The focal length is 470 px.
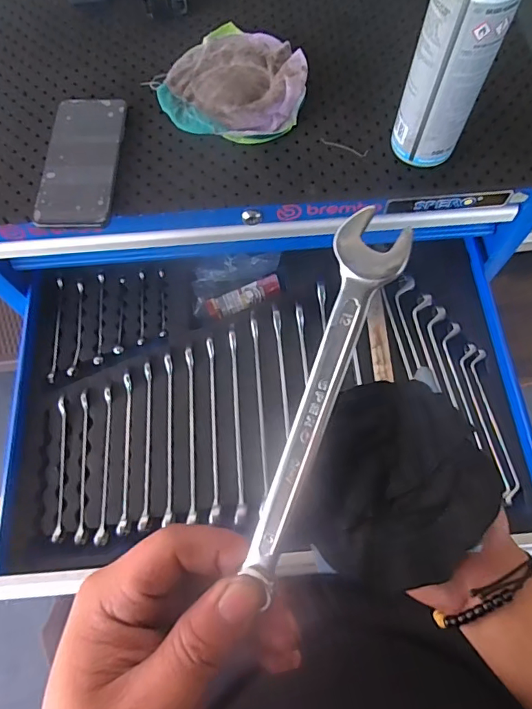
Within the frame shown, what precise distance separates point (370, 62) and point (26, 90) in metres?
0.394

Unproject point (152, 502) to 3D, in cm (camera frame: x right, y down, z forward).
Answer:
(-12.6, 16.5, 51.9)

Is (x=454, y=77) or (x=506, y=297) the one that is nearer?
(x=454, y=77)

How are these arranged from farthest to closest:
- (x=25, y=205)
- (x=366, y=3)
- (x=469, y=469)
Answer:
(x=366, y=3) → (x=25, y=205) → (x=469, y=469)

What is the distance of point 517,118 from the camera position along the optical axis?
1.639 ft

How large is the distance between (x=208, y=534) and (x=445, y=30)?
1.316 ft

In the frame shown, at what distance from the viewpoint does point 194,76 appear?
0.515 meters

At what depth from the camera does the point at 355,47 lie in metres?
0.550

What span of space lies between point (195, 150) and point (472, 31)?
272 mm

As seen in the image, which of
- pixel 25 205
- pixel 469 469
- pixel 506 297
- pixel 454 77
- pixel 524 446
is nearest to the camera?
pixel 469 469

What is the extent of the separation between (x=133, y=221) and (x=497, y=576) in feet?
1.418

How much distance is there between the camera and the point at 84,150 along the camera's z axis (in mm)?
477

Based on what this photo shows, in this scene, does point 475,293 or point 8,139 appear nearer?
point 8,139

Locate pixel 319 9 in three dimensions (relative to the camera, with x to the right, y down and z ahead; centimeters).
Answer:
(6.6, -42.2, 57.1)

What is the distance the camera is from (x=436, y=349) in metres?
0.576

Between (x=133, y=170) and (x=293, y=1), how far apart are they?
0.313 meters

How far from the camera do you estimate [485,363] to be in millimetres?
572

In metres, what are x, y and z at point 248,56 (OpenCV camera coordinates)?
(-0.020, -0.333, 0.523)

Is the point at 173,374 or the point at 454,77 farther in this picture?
the point at 173,374

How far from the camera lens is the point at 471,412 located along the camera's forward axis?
55.1 centimetres

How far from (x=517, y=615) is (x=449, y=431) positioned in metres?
0.114

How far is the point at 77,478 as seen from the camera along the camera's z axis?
1.743 ft

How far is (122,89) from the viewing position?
52.8 centimetres
